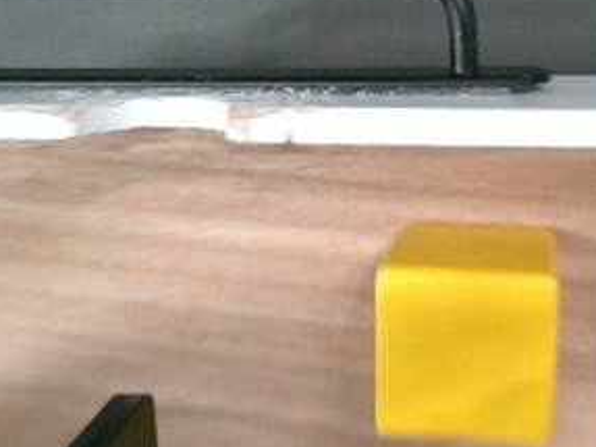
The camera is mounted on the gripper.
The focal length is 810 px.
Prompt: Checking: how far is the point at (314, 252) from my camera right now? (in cm) No need to be exact. Digits only.
Response: 27

Prompt: From where the camera is, is the point at (401, 94) the more distant one compared to the point at (65, 325)?
Response: No

Prompt: Say the depth of the point at (90, 319). (in cm) No need to be exact. Digits only.
Response: 30

Prompt: Can you tell how far the point at (289, 279) is from the camera? (in cm) No need to be exact. Digits only.
Response: 27

Prompt: Estimate the distance between the camera and the point at (570, 256). (in cm) No need to be exact. Digits only.
Response: 25

Prompt: So how far is the point at (401, 94) from the point at (314, 252)? (in cm) No need to be exact. Digits only.
Response: 8

